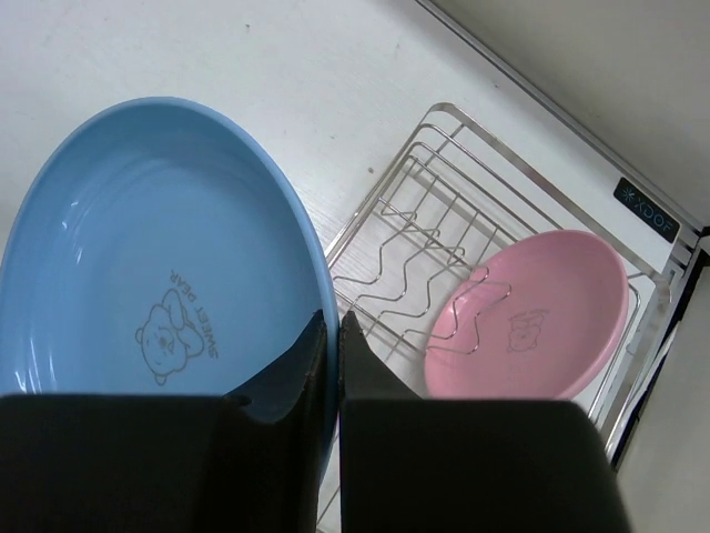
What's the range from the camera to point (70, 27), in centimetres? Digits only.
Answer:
42.5
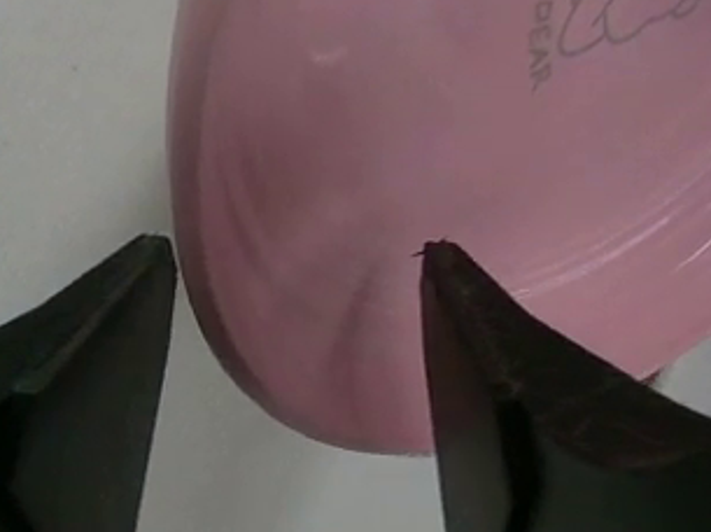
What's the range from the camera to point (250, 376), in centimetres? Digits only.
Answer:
14.0
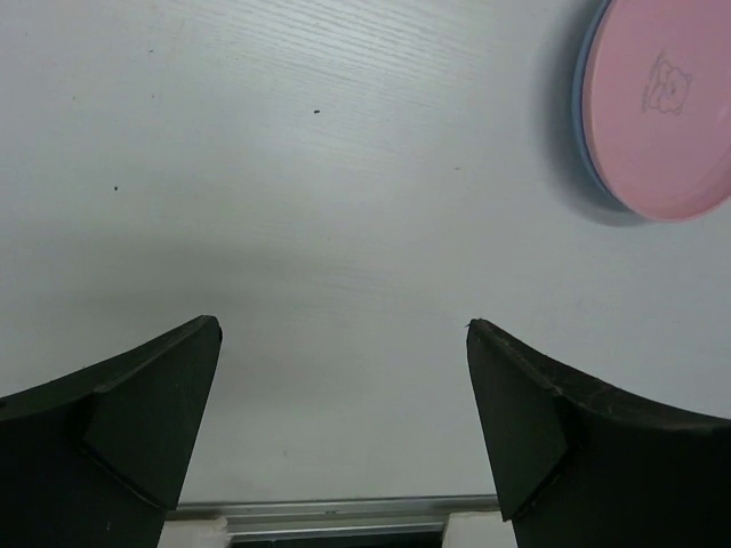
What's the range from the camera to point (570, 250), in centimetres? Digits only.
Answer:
37.3
